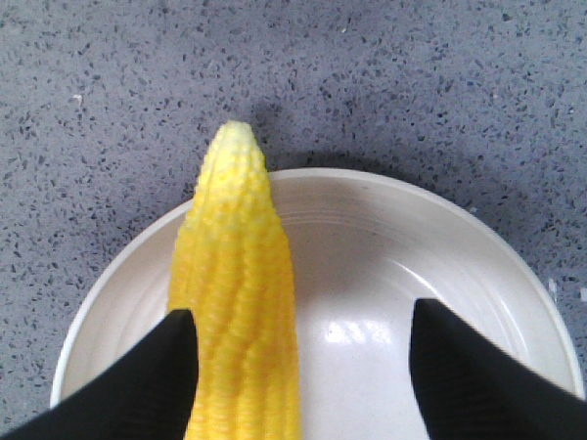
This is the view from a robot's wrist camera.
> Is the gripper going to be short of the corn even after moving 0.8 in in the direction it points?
Yes.
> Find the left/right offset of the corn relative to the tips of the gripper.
0.8 in to the left.
